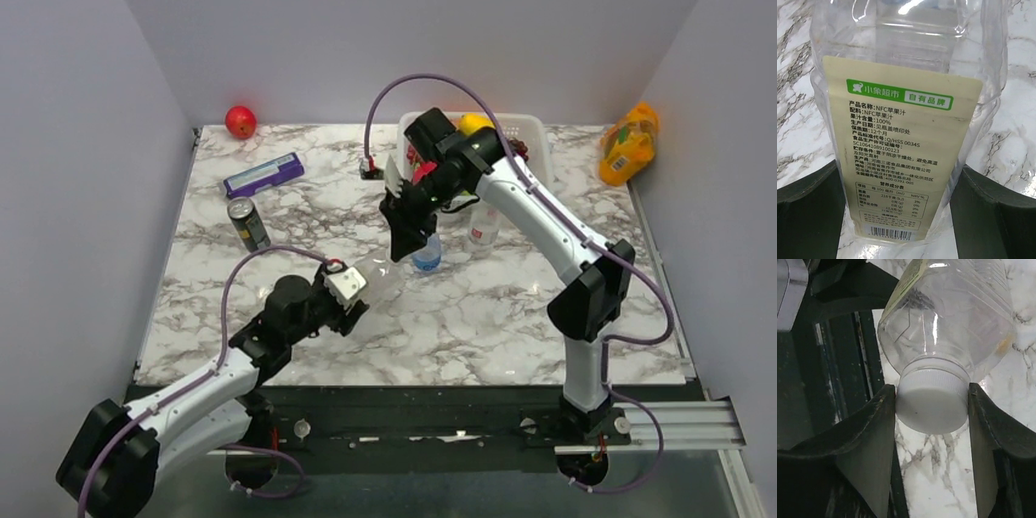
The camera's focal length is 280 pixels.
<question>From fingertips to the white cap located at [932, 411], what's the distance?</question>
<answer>0.011 meters</answer>
